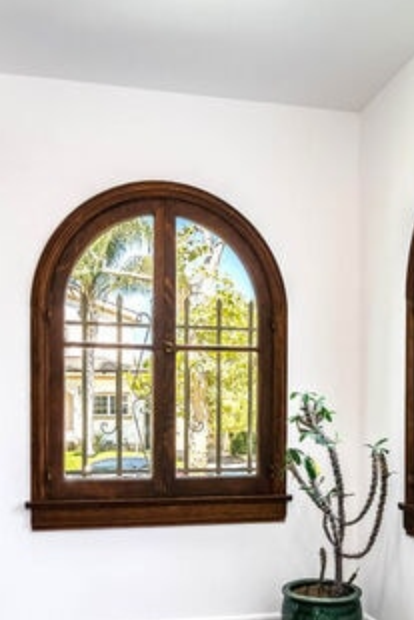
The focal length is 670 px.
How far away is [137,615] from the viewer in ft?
9.55

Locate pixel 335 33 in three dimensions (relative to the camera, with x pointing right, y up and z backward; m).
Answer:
(0.51, 1.05, -2.89)

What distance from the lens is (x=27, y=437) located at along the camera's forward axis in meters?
2.99

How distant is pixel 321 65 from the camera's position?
10.2ft

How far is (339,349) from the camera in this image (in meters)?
3.35

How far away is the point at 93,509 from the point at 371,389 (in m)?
1.44

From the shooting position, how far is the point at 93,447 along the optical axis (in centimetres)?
304

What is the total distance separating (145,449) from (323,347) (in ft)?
3.31

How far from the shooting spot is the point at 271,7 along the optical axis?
8.91ft

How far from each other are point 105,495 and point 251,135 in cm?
183

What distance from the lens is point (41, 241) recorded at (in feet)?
10.3

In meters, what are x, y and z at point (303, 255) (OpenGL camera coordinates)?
(0.47, 0.24, -3.38)

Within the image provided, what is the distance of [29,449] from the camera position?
117 inches

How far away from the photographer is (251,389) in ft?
10.6

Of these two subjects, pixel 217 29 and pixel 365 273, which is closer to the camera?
pixel 217 29

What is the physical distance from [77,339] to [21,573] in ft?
3.54

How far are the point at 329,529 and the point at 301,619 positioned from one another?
506mm

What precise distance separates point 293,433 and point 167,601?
39.5 inches

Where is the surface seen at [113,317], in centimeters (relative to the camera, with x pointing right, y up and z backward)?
(-43, -5, -316)
